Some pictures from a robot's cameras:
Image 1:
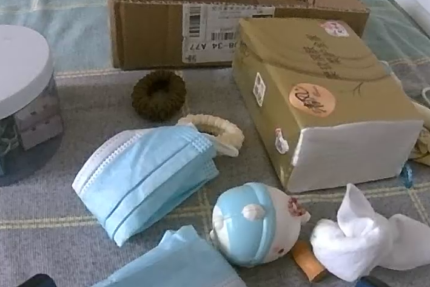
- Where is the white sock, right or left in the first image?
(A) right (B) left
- A
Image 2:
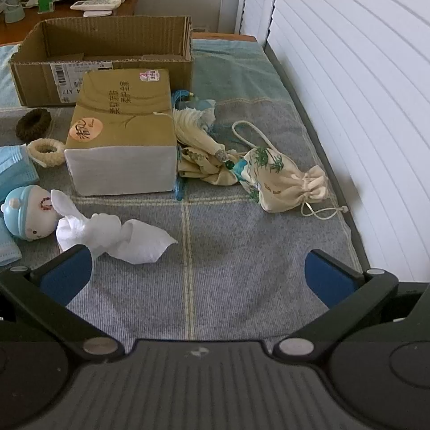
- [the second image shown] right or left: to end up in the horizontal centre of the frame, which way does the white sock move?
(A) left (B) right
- B
